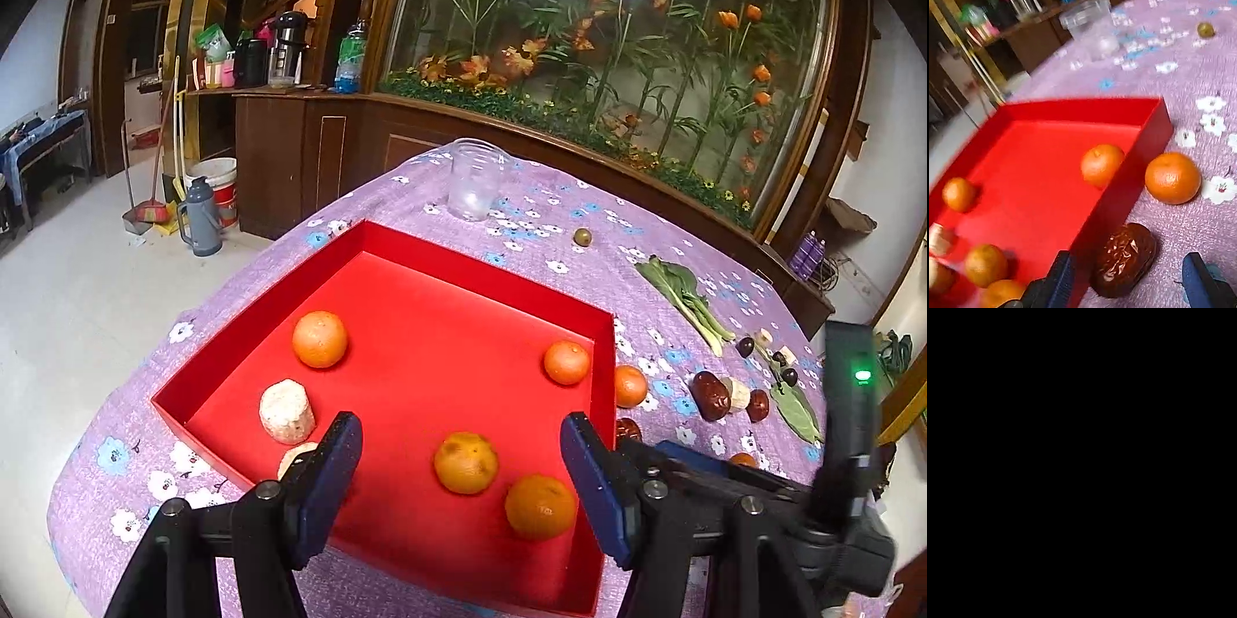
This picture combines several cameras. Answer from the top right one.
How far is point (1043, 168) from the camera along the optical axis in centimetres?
24.2

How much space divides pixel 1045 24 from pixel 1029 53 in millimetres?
293

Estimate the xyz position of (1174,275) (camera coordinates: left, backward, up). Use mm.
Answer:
(-48, -123, -65)

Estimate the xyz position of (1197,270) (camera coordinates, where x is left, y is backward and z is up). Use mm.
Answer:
(-44, -88, -45)

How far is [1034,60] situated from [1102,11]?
1.41 meters

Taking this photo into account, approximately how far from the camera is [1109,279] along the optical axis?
11.8 centimetres

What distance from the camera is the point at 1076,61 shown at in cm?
40.9

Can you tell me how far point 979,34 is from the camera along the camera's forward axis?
67.80 inches

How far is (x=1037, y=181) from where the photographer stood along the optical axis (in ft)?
0.77

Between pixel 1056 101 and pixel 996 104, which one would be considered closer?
pixel 1056 101

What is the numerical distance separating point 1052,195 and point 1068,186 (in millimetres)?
15

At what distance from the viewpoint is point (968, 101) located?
3.56 m

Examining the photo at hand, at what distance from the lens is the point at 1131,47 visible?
363 mm

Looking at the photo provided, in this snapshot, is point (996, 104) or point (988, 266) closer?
point (988, 266)

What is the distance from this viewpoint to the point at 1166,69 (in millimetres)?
276

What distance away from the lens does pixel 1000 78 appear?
6.783 ft

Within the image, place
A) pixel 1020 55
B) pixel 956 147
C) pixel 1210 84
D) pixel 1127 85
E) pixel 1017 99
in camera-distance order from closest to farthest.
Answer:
pixel 1210 84
pixel 1127 85
pixel 1017 99
pixel 1020 55
pixel 956 147

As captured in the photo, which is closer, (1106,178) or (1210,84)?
(1106,178)

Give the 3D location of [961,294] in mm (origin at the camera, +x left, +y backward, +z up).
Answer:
(109, -183, -113)

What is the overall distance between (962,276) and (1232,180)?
0.754 feet

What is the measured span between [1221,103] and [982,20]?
1.88 meters

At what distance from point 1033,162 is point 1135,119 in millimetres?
108

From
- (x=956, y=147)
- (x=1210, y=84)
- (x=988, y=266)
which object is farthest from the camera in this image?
(x=956, y=147)
